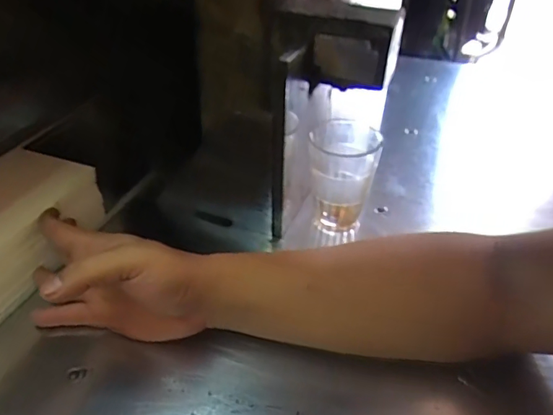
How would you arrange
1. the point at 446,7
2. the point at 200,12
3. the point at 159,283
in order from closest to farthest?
1. the point at 159,283
2. the point at 200,12
3. the point at 446,7

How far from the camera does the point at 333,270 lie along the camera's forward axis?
0.35 m

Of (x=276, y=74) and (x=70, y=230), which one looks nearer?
(x=70, y=230)

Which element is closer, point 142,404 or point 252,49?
point 142,404

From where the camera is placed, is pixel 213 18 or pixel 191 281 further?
pixel 213 18

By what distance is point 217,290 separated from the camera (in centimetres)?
34.9

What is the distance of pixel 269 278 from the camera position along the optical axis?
0.35 m

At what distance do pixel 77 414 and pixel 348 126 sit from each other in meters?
0.34

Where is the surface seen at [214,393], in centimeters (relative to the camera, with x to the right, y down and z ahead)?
(-4.5, 13.5, 35.0)

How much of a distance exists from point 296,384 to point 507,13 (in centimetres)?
187.7

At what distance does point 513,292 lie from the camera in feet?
1.05

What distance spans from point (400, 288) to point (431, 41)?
1870 millimetres

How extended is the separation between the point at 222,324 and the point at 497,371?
205 millimetres

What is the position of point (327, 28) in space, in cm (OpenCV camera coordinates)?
(4.1, -14.6, 39.8)

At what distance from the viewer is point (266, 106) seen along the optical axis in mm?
458

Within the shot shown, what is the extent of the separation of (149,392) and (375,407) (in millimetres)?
163

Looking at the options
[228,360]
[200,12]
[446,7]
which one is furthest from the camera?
[446,7]

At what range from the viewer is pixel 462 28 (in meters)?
1.82

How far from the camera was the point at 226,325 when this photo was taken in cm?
36.8

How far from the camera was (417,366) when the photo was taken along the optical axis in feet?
1.20

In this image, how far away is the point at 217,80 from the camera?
456 mm

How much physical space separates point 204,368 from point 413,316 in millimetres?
160

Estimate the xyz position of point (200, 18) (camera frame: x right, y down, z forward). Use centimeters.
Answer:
(-6.7, -16.7, 42.2)
